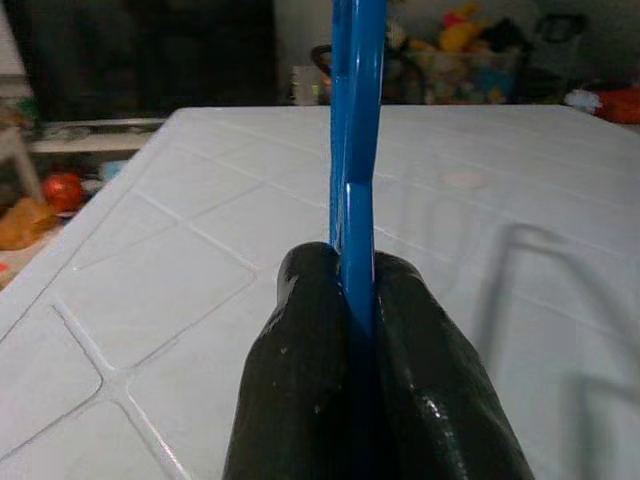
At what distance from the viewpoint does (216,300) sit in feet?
0.89

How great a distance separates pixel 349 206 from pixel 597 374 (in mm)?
225

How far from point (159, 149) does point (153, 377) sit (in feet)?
1.36

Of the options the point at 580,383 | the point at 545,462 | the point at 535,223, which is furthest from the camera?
the point at 535,223

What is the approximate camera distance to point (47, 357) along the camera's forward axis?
0.742 ft

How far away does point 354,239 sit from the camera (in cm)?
7.8

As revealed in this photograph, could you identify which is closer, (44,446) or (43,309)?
(44,446)

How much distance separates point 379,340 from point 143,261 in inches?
11.24

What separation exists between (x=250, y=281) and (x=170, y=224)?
0.12m

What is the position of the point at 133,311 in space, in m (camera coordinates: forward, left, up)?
(0.261, 0.122, -0.048)

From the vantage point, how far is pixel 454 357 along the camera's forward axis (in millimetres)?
61

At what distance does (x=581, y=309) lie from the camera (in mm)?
274

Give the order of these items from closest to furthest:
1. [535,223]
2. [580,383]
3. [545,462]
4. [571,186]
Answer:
[545,462], [580,383], [535,223], [571,186]

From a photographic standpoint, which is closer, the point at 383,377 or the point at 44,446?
the point at 383,377

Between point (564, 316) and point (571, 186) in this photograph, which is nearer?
point (564, 316)

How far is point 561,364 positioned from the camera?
0.23 meters

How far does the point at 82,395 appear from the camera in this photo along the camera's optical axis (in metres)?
0.20

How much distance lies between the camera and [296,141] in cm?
58.6

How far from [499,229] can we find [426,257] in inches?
3.72

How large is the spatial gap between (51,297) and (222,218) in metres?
0.15

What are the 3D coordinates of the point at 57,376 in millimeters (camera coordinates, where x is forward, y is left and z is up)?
(214, 141, -74)

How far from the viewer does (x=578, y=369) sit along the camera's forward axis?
0.23m

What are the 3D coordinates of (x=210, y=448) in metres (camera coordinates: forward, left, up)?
(0.182, 0.050, -0.095)
